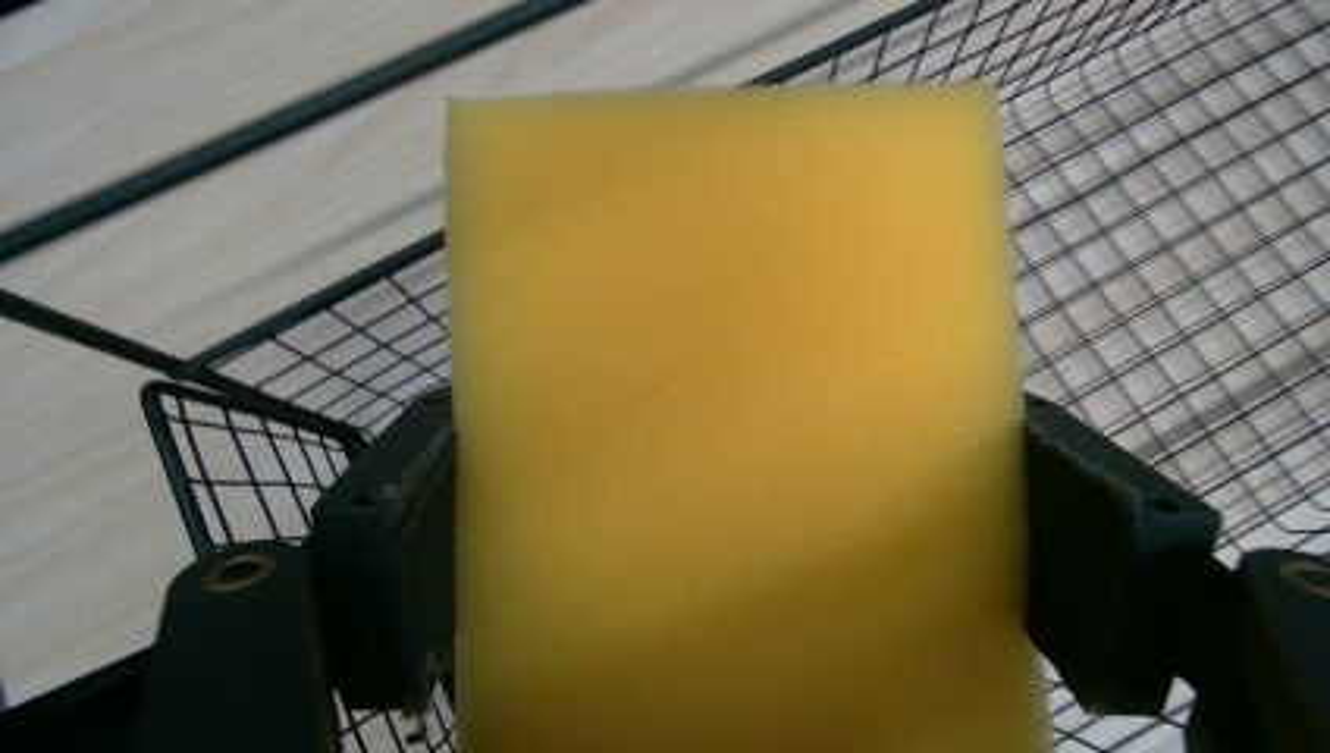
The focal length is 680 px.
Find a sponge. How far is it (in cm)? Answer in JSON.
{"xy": [729, 425], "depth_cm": 7.2}
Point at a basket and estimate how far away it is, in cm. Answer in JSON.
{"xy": [1159, 268], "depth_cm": 20.1}
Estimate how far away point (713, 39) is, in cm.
22.4
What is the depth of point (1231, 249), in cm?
20.1
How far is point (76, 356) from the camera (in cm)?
21.3
